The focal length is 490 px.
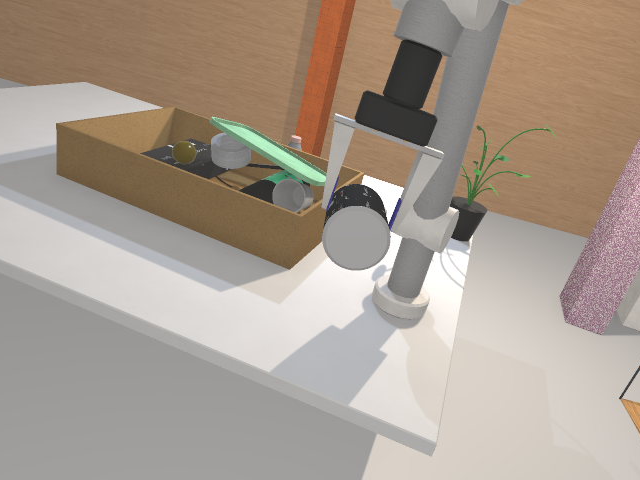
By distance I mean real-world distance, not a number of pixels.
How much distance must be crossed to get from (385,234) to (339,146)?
0.353ft

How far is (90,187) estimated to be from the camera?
1129 mm

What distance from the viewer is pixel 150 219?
1060 mm

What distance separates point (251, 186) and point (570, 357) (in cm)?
173.8

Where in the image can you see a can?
[356, 228]

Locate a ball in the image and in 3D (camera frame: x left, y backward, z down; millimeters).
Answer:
[184, 152], at (322, -1190, -209)

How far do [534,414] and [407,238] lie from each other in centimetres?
121.6

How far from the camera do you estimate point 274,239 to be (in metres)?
0.986

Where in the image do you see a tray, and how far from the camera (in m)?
(272, 149), 1.223 m

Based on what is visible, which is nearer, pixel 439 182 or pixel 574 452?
pixel 439 182

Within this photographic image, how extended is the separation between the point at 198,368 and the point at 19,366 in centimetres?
49.4

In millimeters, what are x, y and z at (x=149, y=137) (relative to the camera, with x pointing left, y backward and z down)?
(470, -1386, -284)

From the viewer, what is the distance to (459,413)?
5.424ft

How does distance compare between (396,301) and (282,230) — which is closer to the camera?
(396,301)

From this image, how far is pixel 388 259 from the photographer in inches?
44.76

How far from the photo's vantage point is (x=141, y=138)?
1358 millimetres

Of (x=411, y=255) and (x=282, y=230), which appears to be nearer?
(x=411, y=255)

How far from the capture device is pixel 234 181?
4.431 ft

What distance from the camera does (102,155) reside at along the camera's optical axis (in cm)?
108.4

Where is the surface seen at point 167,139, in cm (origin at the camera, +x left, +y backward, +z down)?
(44.4, -146.2, -29.4)
